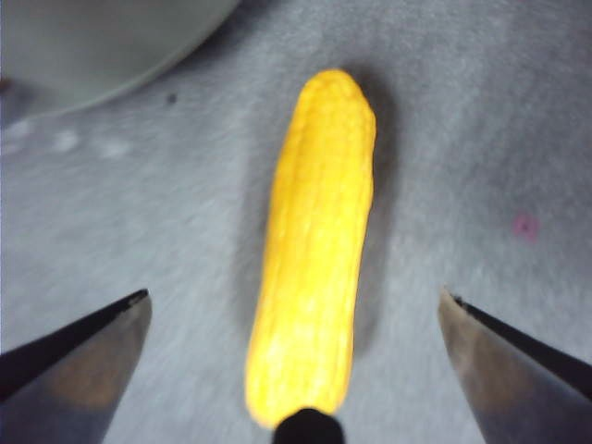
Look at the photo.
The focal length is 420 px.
[INFO] the yellow corn near (301, 347) camera range: 14.9 centimetres.
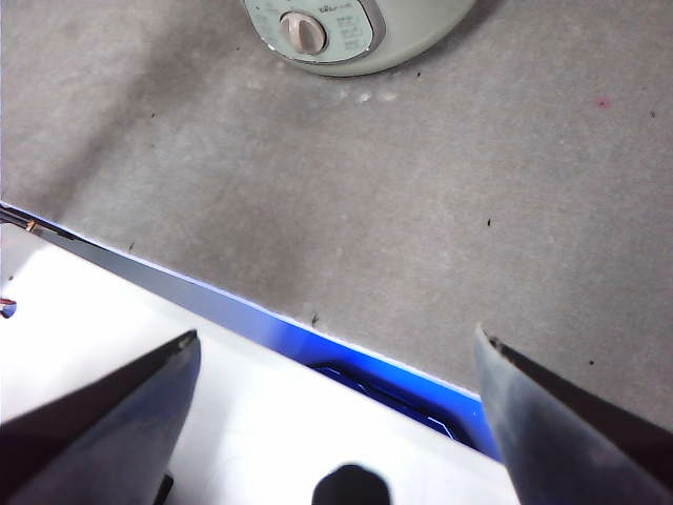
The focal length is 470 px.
[INFO] the knob near (302, 31) camera range: 37.9 centimetres.
